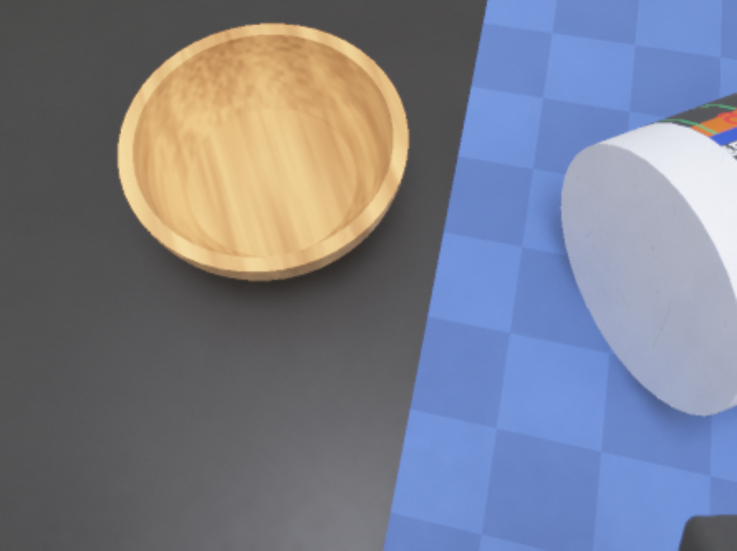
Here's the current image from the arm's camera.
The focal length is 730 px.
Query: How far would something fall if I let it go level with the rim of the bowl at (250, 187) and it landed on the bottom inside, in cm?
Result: ~2.3 cm
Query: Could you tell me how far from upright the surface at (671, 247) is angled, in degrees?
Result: ~0°
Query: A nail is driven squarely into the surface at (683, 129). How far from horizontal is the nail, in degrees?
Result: ~50°
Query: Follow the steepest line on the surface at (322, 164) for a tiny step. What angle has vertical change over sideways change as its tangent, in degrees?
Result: ~0°
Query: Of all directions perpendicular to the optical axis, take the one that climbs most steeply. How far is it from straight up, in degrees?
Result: ~68°
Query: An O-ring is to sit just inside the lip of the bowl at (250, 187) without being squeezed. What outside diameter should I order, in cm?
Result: ~7.4 cm
